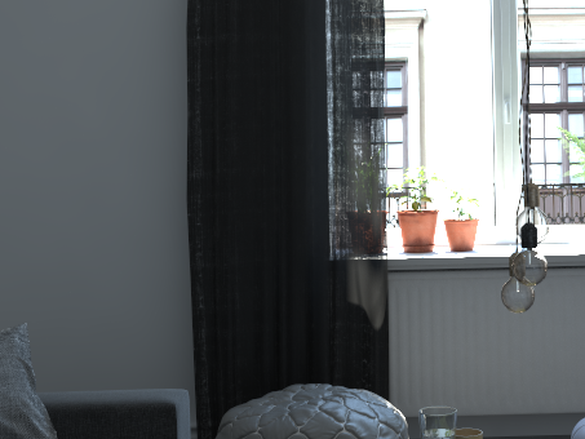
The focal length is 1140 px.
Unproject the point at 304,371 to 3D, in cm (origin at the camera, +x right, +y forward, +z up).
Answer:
(5, 463, -60)

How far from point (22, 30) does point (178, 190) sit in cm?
92

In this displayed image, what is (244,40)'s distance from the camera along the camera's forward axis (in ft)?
14.9

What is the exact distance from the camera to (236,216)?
15.0 feet

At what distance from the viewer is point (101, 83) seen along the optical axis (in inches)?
187

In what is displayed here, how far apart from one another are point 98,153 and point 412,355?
1.53m

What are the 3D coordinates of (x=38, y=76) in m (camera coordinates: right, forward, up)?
(-1.03, 4.76, 0.59)

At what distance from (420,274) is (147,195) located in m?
1.16

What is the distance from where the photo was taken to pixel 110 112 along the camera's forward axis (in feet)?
15.6

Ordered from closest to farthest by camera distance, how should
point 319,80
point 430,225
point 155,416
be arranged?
point 155,416
point 319,80
point 430,225

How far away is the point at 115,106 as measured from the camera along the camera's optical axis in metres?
4.74

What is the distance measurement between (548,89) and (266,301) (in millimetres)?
1618

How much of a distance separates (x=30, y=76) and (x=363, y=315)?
1.67 metres

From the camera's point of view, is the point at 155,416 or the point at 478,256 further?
the point at 478,256

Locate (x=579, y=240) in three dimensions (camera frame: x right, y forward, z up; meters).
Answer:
(1.30, 5.09, -0.10)

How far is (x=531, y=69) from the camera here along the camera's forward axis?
5060 mm

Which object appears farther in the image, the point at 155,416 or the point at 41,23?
the point at 41,23

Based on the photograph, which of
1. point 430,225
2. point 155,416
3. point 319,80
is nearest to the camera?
point 155,416

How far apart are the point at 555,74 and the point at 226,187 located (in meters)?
1.63

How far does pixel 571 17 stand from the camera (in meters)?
5.03

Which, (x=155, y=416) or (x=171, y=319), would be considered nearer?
(x=155, y=416)

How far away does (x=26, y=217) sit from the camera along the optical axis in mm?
4803

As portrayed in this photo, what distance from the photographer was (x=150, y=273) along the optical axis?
477cm
